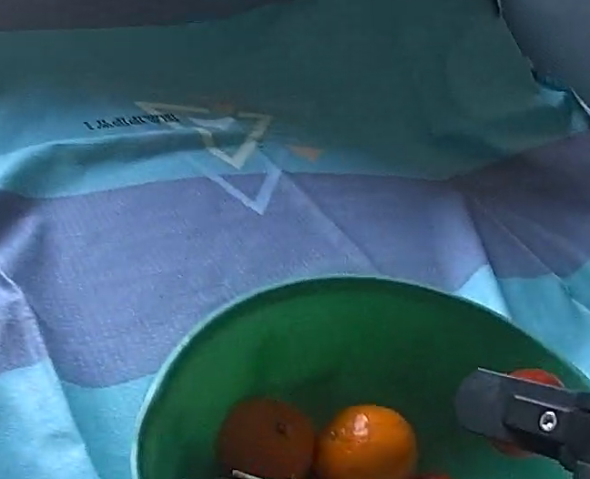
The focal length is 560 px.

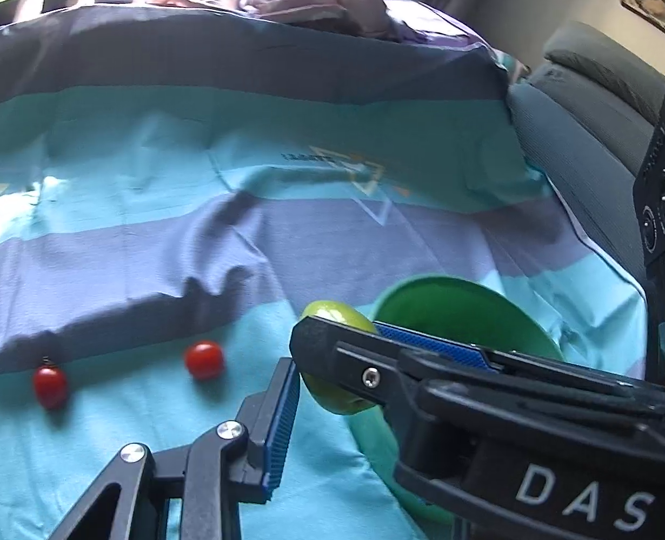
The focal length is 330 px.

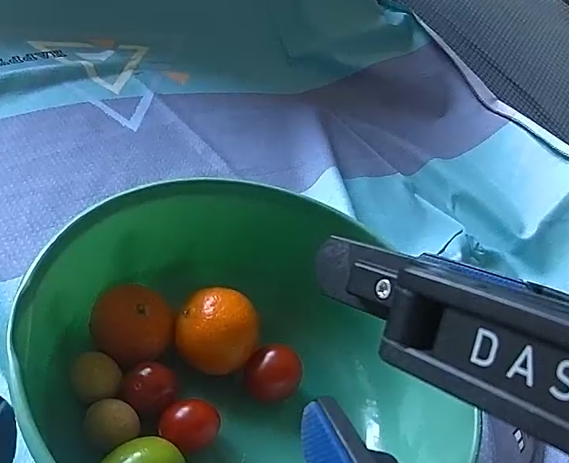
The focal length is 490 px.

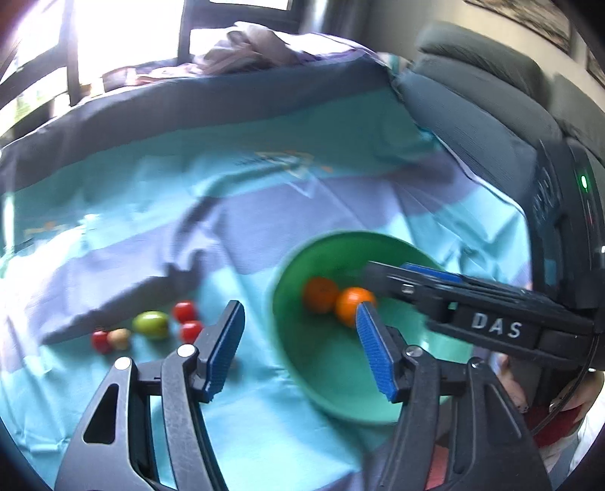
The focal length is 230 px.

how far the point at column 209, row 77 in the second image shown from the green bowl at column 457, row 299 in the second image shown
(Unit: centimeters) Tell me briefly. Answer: Roughly 46.4 centimeters.
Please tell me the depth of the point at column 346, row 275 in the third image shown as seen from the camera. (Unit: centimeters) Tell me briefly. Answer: Its depth is about 14.6 centimeters.
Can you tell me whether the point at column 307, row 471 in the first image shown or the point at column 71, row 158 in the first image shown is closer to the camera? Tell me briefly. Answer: Should be the point at column 307, row 471 in the first image shown.
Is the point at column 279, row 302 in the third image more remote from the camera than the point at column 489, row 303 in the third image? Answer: Yes
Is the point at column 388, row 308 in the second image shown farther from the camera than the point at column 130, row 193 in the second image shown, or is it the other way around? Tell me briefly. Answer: The point at column 130, row 193 in the second image shown lies farther out.
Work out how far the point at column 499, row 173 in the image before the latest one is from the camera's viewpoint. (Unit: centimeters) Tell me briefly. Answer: Maybe 56.0 centimeters.
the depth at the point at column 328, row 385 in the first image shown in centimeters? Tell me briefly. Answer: 25.7 centimeters from the camera.
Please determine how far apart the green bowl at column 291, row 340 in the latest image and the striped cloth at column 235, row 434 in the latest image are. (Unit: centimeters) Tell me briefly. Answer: About 11.7 centimeters, straight-line.
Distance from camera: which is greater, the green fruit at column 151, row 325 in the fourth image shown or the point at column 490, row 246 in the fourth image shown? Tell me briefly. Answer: Probably the point at column 490, row 246 in the fourth image shown.
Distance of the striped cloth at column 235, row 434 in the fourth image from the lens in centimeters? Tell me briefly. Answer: It's roughly 15.7 centimeters from the lens.
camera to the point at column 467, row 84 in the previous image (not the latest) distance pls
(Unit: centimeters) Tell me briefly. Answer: That's 63.0 centimeters.
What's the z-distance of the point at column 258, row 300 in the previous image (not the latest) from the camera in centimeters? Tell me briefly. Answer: It's about 28.5 centimeters away.
